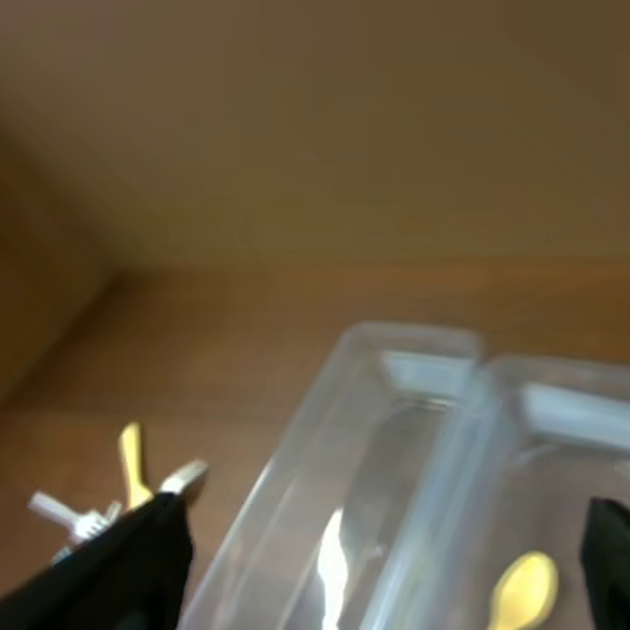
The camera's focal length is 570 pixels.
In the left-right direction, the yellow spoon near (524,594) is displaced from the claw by 9 centimeters to the right.
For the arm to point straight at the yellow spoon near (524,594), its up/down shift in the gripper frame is 26 centimeters down.
